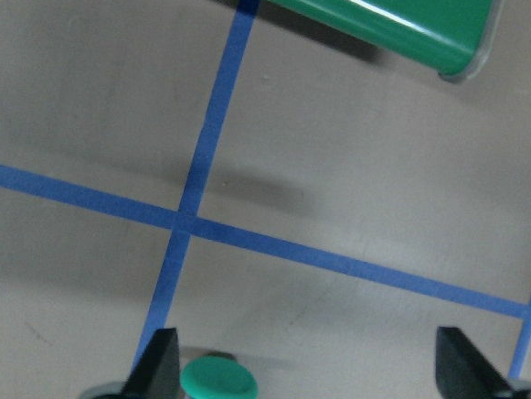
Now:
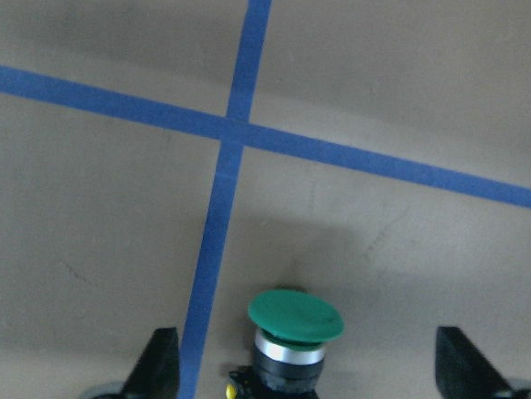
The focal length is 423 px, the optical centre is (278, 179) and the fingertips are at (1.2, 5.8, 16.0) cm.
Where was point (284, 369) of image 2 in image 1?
out of view
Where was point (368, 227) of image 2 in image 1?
[291, 306]
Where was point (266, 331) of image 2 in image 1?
[191, 397]
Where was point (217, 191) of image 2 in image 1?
[165, 272]
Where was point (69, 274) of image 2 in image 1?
[33, 334]
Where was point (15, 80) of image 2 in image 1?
[3, 174]
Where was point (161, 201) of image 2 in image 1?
[116, 278]
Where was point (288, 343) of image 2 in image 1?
out of view
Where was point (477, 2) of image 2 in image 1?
[398, 125]
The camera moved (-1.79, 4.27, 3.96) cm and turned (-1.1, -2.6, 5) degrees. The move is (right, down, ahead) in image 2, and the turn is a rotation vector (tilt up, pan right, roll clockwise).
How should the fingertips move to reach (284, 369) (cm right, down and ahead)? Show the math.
Same point in image 1: out of view, so can't triangulate
Depth ~ 15.9 cm
Right of the camera = (x - centre x) * depth / focal length = (284 - 278) * 15.9 / 423 = 0.2 cm
Down from the camera = (y - centre y) * depth / focal length = (369 - 179) * 15.9 / 423 = 7.1 cm
Offset = (right, down, depth) - fingertips = (0.2, 7.1, 15.9) - (1.2, 5.8, 16.0) = (-1.0, 1.3, -0.1) cm
Would the fingertips close on that exact spot? maybe
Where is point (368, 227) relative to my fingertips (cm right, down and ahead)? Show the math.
Same point in image 1: (291, 306)
Lens distortion: small
Corrected for the turn = (291, 306) rotated by (1.1, 2.6, -5) degrees = (321, 295)
Shift in y = 295 - 227 = 68 px
Pixels from centre = 295 - 179 = 116 px
Depth = (focal length * move down - pixels from centre * move ahead) / shift = (423 * 4.27 - 116 * 3.96) / 68 = (1806.21 - 459.36) / 68 = 1346.85 / 68 = 19.8 cm
Right of the camera = (x - centre x) * depth / focal length = (368 - 278) * 19.8 / 423 = 4.2 cm
Down from the camera = (y - centre y) * depth / focal length = (227 - 179) * 19.8 / 423 = 2.2 cm
Offset = (right, down, depth) - fingertips = (4.2, 2.2, 19.8) - (1.2, 5.8, 16.0) = (3.0, -3.6, 3.8) cm
Would the fingertips close on that exact spot? no
